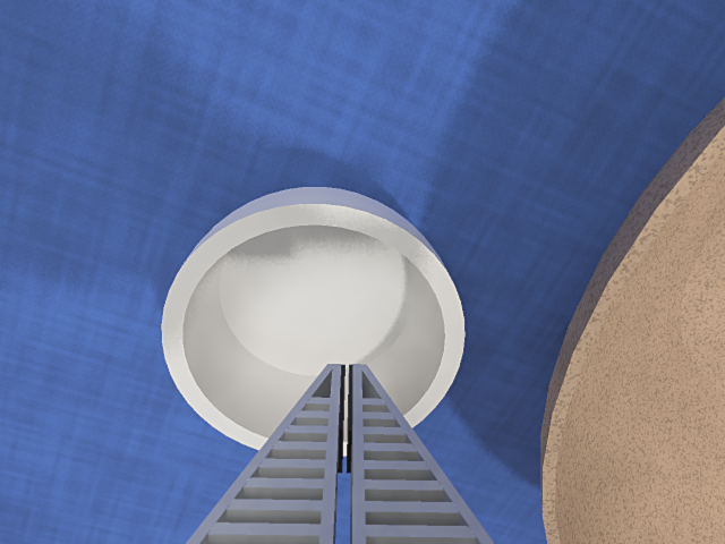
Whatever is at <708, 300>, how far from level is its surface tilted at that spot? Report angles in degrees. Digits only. 0
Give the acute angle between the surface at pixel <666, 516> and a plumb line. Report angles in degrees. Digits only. 48
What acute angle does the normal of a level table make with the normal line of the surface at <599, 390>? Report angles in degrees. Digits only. 40
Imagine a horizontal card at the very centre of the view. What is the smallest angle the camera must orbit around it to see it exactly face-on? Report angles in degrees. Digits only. 26
